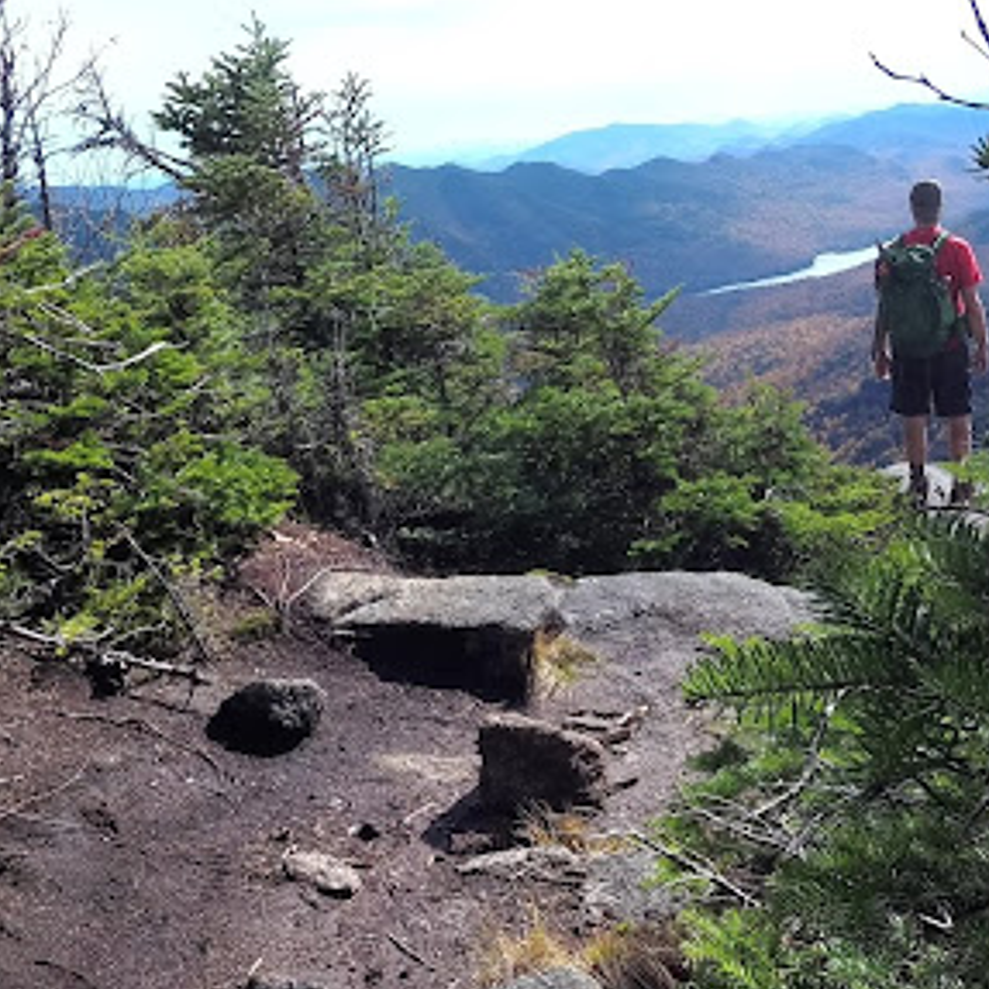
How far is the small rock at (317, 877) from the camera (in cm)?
485.5
